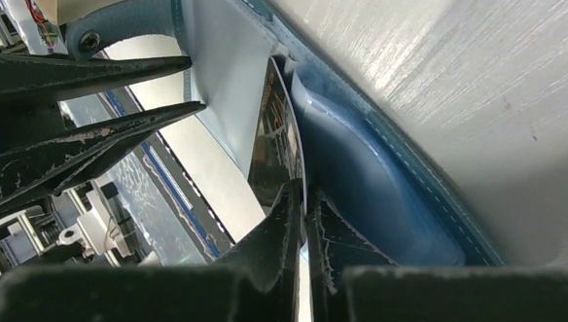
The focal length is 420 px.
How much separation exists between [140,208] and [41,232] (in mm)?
3454

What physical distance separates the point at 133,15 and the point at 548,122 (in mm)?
165

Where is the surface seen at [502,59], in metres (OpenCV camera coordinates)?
(0.042, -0.019, 0.076)

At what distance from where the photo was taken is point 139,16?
182mm

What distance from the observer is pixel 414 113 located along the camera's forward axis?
0.102 m

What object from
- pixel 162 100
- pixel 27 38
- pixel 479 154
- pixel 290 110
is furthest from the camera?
pixel 27 38

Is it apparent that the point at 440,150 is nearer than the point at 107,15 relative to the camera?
Yes

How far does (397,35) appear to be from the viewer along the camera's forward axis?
9.4 cm

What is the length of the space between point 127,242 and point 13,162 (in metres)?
0.928

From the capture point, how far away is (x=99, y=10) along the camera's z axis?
0.175 m

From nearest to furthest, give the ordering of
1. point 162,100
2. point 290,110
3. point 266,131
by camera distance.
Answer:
point 290,110, point 266,131, point 162,100

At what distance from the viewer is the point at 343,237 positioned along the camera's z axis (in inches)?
3.69

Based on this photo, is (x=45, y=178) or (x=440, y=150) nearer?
(x=440, y=150)

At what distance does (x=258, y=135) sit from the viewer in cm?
17.0

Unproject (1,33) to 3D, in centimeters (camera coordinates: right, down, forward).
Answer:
(-83.3, -37.9, 127.3)

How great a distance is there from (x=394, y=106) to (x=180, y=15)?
10.9cm

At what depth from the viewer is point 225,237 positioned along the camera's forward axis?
1.066 ft

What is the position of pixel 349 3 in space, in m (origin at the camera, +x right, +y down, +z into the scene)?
(0.016, -0.039, 0.102)

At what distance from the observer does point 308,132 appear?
0.132m

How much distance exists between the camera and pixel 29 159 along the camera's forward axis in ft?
0.531

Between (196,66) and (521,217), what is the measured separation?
0.475 ft

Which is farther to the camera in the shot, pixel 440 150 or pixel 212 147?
pixel 212 147

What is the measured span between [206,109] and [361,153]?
0.108 meters
